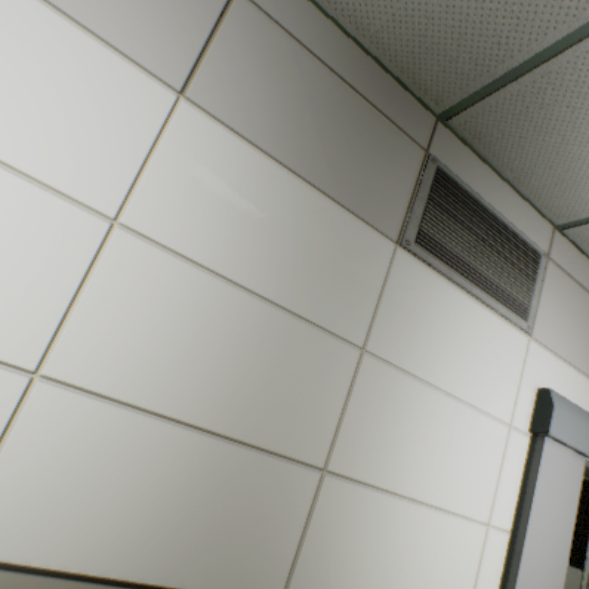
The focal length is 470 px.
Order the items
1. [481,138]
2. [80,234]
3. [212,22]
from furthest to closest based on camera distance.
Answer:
[481,138] → [212,22] → [80,234]

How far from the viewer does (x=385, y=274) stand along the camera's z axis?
2.01 metres

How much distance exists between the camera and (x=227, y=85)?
5.86 feet

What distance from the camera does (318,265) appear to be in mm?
1862

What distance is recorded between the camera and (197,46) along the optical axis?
69.1 inches

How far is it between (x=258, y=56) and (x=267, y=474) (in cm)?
152

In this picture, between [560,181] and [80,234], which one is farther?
[560,181]

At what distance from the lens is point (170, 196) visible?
1636 mm

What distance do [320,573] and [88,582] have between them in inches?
31.4

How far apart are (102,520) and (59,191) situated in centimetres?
96

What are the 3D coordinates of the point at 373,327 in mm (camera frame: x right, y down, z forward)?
(339, 145, 1945)

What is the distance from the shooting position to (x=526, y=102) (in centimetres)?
198

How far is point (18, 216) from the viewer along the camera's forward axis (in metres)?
1.43

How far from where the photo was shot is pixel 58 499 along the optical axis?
1364 mm

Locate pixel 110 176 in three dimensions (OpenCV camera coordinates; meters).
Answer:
(-0.55, -0.35, 1.56)

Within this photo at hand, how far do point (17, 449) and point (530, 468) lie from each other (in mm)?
2202

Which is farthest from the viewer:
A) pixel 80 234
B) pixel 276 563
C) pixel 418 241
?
pixel 418 241

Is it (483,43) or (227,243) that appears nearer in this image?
(227,243)

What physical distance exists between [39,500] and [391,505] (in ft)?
4.12

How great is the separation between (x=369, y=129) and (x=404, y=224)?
1.40ft

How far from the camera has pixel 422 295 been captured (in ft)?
6.87

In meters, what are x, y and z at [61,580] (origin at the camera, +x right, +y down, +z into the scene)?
(-0.62, 0.77, 1.29)

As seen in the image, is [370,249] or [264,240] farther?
[370,249]
